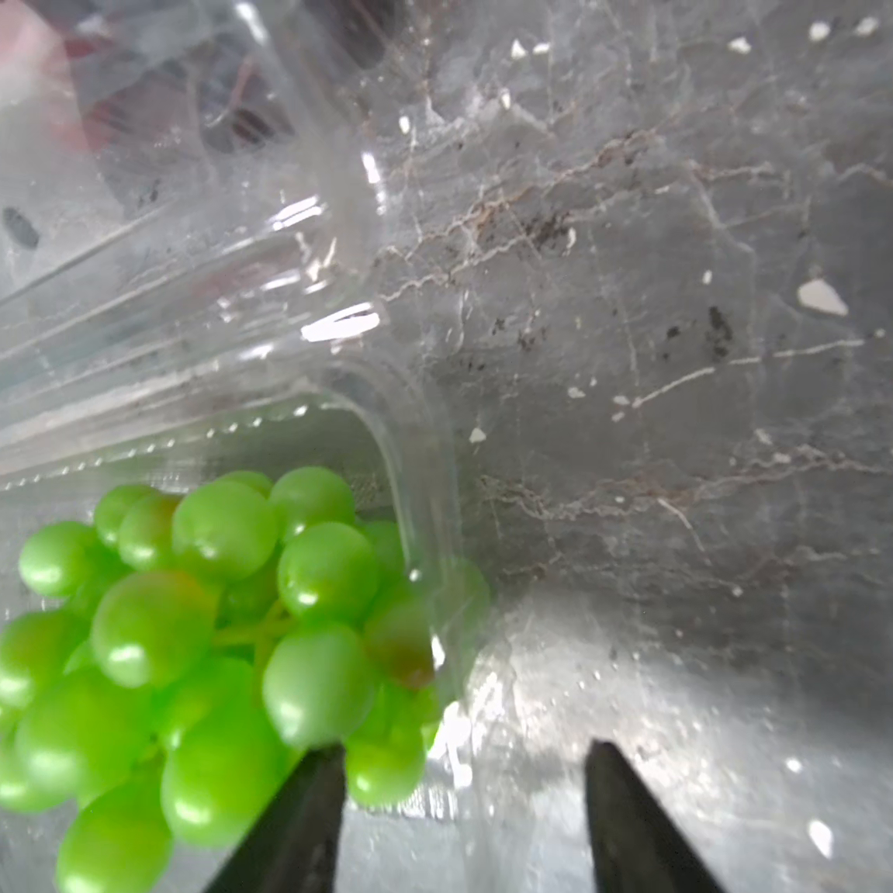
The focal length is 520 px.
<question>Check: the lid lies to the left of the end effector?</question>
<answer>yep</answer>
<question>Tool tip moves 11 cm along its heading. Still short of the lid afterwards?</question>
<answer>yep</answer>
